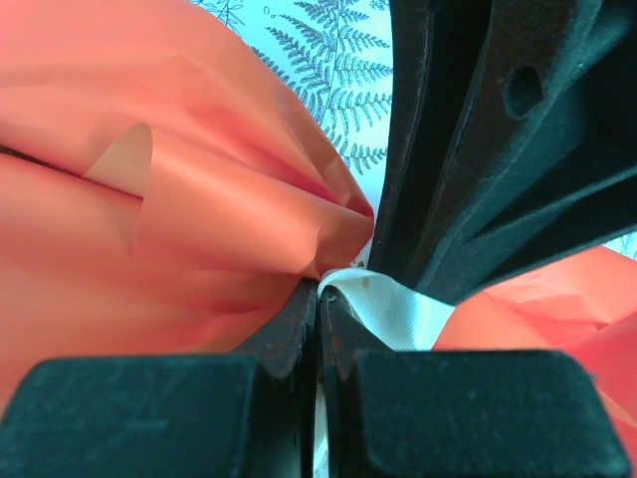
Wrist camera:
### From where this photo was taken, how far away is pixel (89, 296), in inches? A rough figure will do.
5 inches

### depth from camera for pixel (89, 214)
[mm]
135 millimetres

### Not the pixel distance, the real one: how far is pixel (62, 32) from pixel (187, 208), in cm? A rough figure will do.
7 centimetres

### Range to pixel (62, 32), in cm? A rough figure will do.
13 centimetres

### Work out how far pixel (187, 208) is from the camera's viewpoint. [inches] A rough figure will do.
5 inches

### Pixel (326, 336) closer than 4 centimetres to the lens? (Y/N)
N

